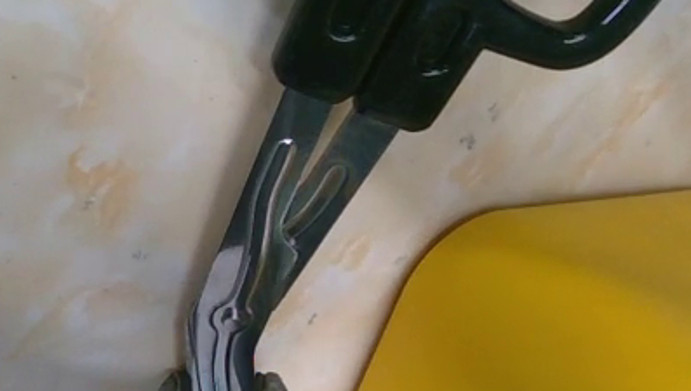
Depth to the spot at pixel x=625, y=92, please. 0.171 metres.
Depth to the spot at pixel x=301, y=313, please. 0.152 metres.
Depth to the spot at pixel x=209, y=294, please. 0.130 metres.
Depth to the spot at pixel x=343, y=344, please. 0.167 metres.
